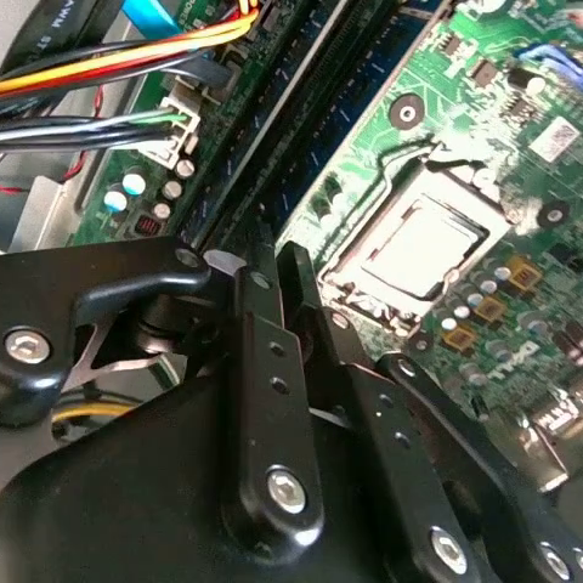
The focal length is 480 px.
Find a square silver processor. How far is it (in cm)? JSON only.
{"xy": [434, 227], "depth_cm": 18.0}
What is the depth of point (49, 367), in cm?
7.1
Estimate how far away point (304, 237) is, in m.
0.186
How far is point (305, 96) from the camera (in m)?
0.151
